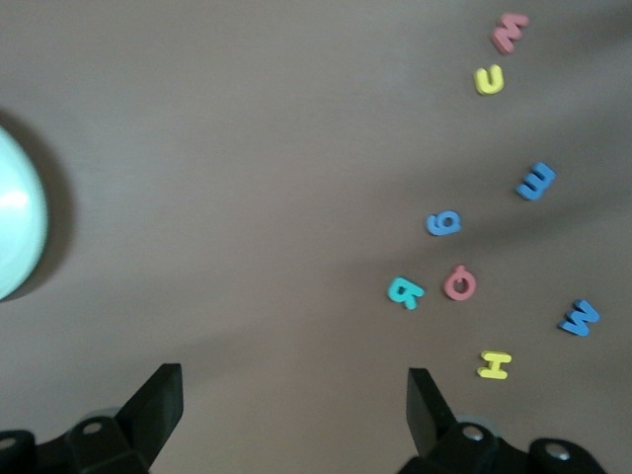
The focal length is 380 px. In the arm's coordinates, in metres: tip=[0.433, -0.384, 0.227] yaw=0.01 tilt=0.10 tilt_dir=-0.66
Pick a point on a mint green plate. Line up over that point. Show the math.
Mint green plate: pixel (23, 199)
Where the gripper would land: (292, 267)
Offset right in the image ≈ -0.250 m
Offset up in the image ≈ 0.078 m
Image right, in the arm's axes = (cos(yaw), sin(yaw)) = (cos(0.01), sin(0.01)) = (1.000, 0.010)
Image up, in the arm's axes = (-sin(yaw), cos(yaw)) = (-0.010, 1.000)
Move = offset right * image right + offset up * image up = -0.250 * (1.000, 0.010) + 0.078 * (-0.010, 1.000) = (-0.251, 0.075) m
Target = tip + move = (0.433, -0.384) + (-0.251, 0.075) = (0.182, -0.309) m
Length of the move = sqrt((-0.251)^2 + 0.075^2) = 0.262 m
Lined up already (within 0.02 m)? 0.262 >= 0.02, so no
